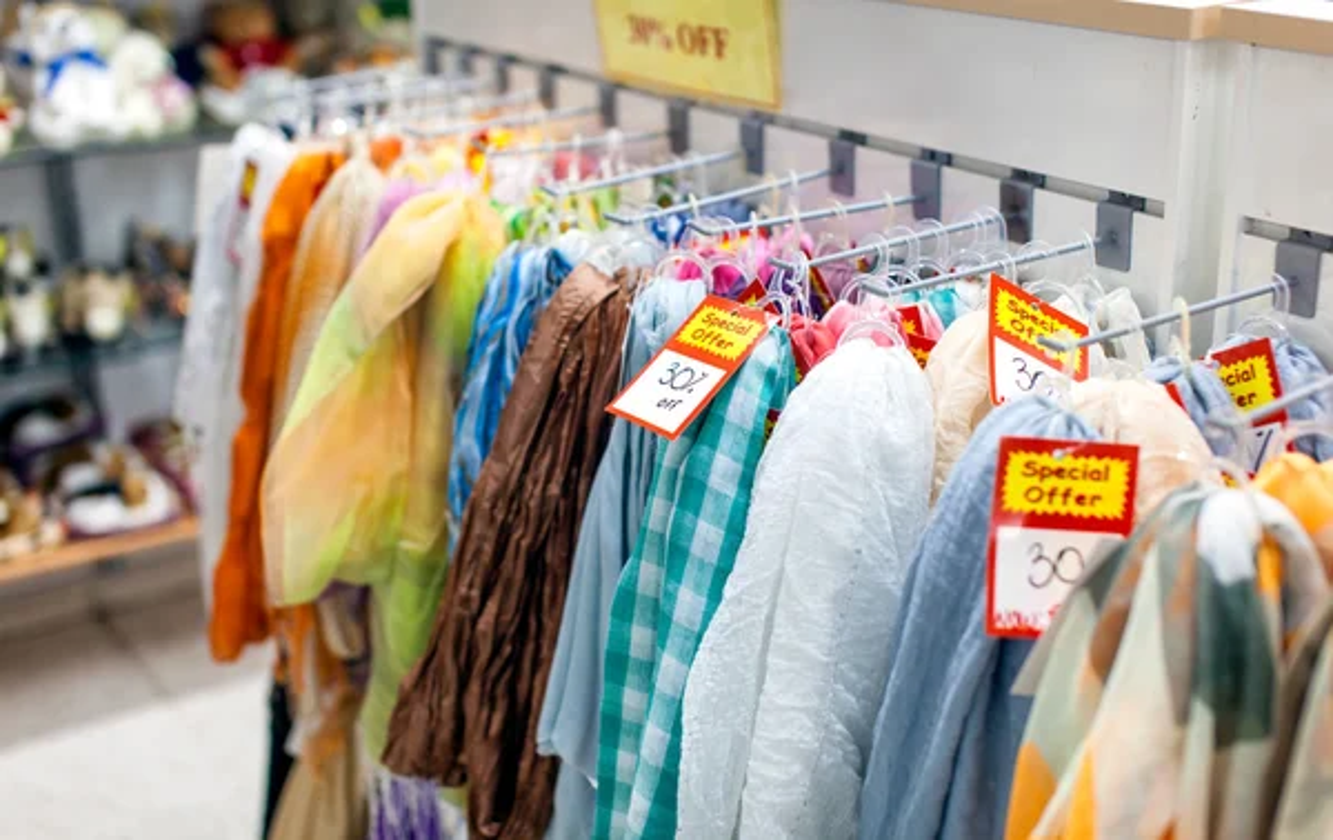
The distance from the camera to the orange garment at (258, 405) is 2.340 m.
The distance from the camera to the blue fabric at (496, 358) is 2.012 m.
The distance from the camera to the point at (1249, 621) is 1.370 m.
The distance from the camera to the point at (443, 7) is 2.762 m.
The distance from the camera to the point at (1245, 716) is 1.375 m.
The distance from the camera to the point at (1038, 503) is 1.482 m.
